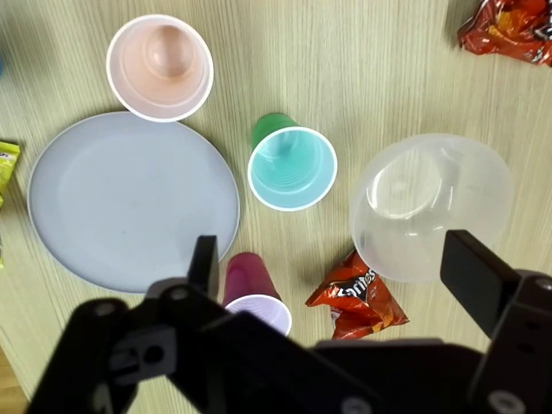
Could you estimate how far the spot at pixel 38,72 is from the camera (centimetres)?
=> approximately 45.9 cm
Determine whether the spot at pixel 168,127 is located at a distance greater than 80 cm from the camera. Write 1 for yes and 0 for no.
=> 0
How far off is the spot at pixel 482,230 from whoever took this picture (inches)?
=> approximately 24.0 in
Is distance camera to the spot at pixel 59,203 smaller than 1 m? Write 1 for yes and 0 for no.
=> 1
